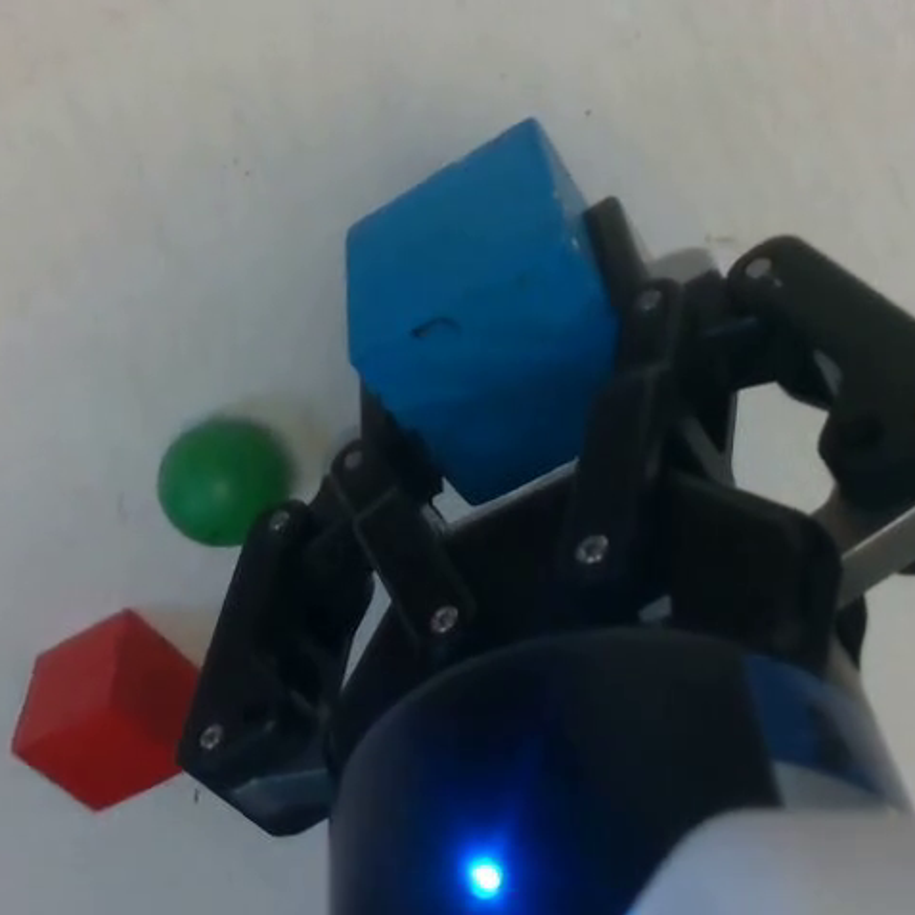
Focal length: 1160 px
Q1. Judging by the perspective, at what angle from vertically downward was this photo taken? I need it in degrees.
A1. 38 degrees

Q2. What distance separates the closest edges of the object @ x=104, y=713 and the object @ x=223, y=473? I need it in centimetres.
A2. 8.1 cm

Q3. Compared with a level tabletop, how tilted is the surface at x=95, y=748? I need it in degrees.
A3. 1 degree

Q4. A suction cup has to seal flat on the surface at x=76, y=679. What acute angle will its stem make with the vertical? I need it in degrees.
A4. 90 degrees

